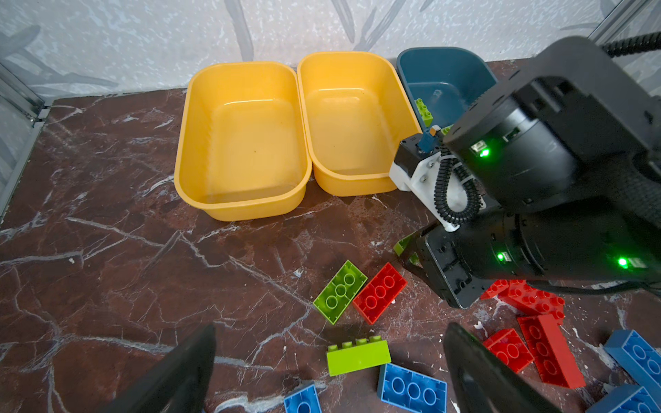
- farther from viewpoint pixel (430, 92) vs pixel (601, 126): Pixel (430, 92).
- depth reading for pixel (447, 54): 43.0 cm.
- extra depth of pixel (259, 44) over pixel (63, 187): 10.0 cm.
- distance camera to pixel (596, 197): 11.7 cm.
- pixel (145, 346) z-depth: 25.4 cm.
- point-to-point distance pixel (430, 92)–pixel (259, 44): 33.9 cm.
